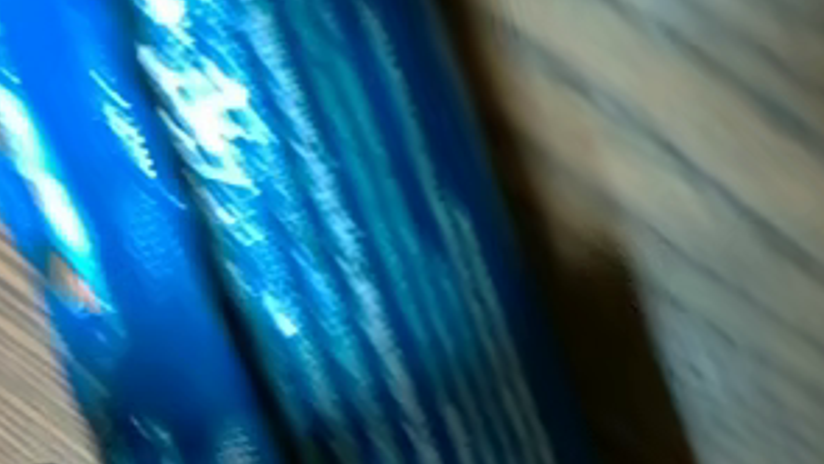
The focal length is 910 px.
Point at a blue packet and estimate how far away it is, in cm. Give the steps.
Position in the image: (289, 37)
Endpoints: (213, 233), (480, 139)
Size in the image = sqrt((480 - 213)^2 + (233 - 139)^2) = 283 px
Physical size: about 2.8 cm
Depth = focal length * physical size / size in the image = 910 * 2.8 / 283 = 9.0 cm
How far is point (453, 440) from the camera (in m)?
0.089
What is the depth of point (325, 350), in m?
0.085
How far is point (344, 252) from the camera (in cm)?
8.5
